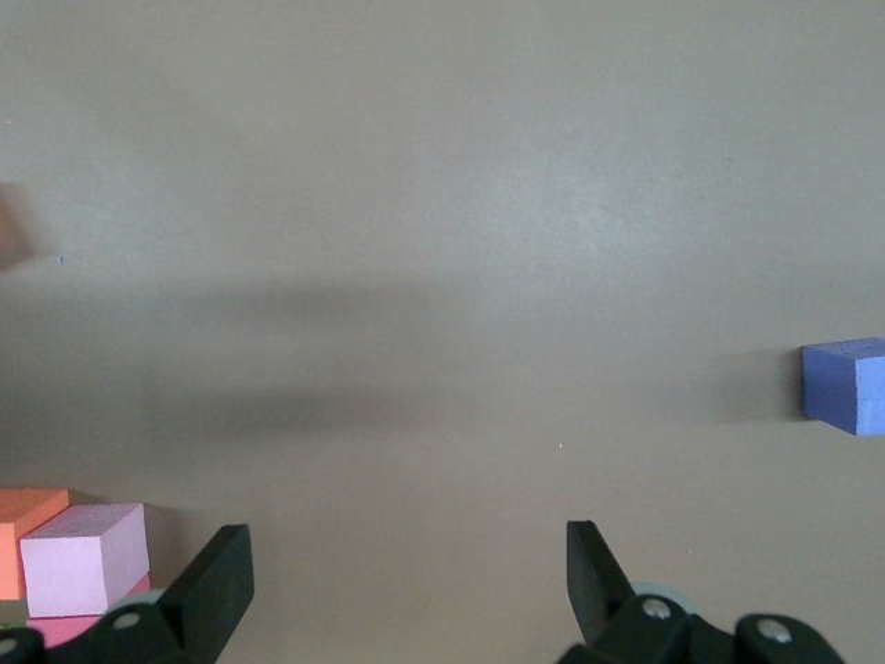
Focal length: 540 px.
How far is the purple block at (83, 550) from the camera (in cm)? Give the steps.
True size: about 8.7 cm
Edges: (79, 505), (90, 614)
Apparent size = sqrt((90 - 79)^2 + (614 - 505)^2) = 110 px
Depth = focal length * true size / apparent size = 540 * 8.7 / 110 = 42.7 cm
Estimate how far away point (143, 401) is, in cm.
44.0
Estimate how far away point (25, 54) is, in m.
0.40
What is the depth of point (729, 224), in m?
0.43
